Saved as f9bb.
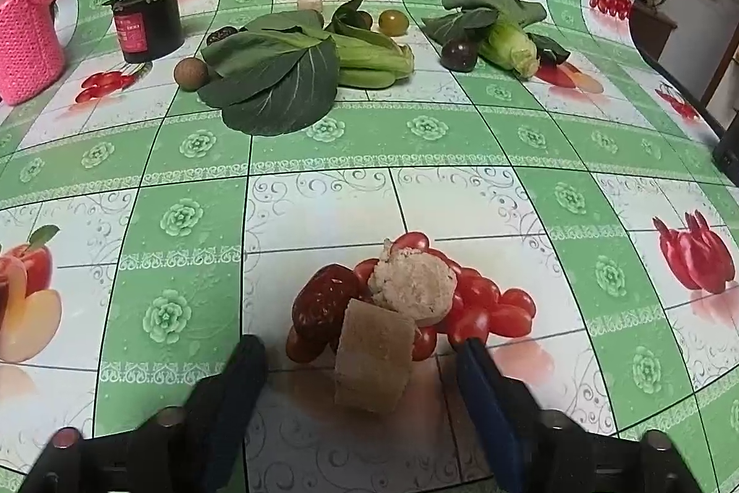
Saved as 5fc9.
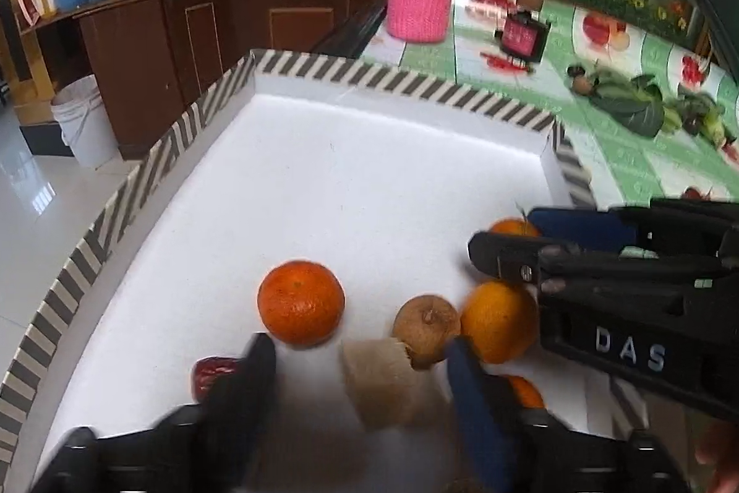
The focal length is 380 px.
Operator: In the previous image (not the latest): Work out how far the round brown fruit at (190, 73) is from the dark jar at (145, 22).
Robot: ~9.1 cm
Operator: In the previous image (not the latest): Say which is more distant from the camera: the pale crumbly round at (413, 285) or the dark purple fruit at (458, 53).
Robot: the dark purple fruit
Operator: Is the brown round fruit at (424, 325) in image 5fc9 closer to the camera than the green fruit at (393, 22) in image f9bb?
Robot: yep
